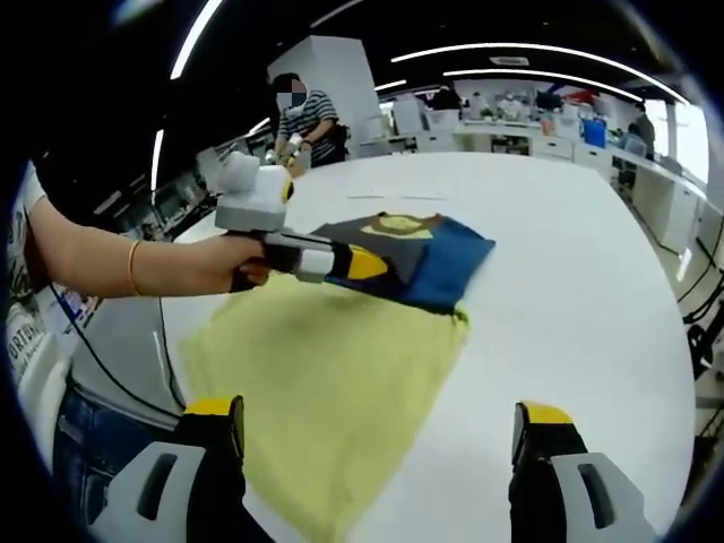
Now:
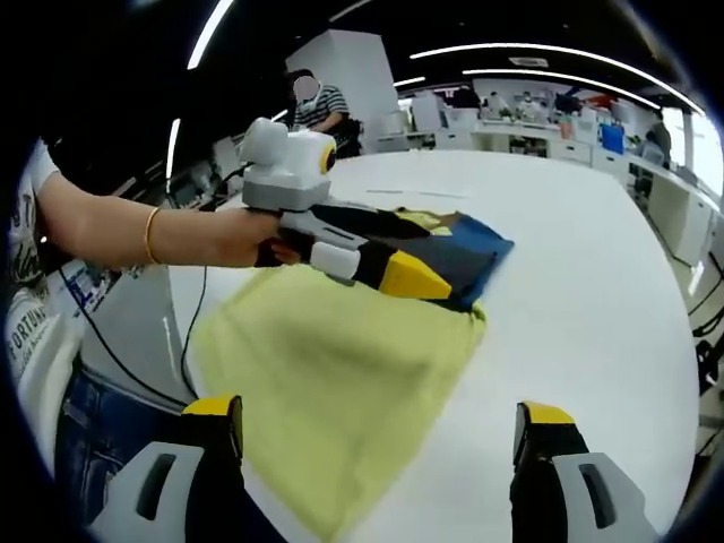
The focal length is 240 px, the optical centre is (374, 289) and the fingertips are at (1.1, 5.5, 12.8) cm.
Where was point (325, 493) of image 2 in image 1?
[319, 494]
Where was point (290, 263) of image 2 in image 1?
[263, 280]
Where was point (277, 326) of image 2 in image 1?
[264, 335]
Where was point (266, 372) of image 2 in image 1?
[255, 380]
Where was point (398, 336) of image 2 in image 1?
[381, 341]
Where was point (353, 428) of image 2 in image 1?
[344, 430]
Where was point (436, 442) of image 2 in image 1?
[427, 443]
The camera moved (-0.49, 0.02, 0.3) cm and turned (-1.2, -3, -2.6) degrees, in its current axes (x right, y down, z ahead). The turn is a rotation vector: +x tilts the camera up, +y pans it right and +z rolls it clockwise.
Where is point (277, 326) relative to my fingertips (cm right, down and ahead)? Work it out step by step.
Same point in image 1: (264, 335)
Lens distortion: small
Without the rotation = (264, 335) rotated by (1.2, 3, 2.6) degrees = (277, 324)
Parallax in y = 324 - 326 = -2 px, too small to triangulate
Estimated depth ~ 27.7 cm
Right of the camera ~ -11.9 cm
Down from the camera ~ 4.5 cm
Offset = (right, down, depth) - fingertips = (-11.9, 4.5, 27.7) - (1.1, 5.5, 12.8) = (-13.0, -1.0, 14.9) cm
Would closing now pinch that exact spot? no
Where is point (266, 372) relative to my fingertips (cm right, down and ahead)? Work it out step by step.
Same point in image 1: (255, 380)
Lens distortion: too large to triangulate
Estimated depth ~ 22.4 cm
Right of the camera ~ -11.3 cm
Down from the camera ~ 8.7 cm
Offset = (right, down, depth) - fingertips = (-11.3, 8.7, 22.4) - (1.1, 5.5, 12.8) = (-12.4, 3.2, 9.6) cm
Would closing now pinch that exact spot? no
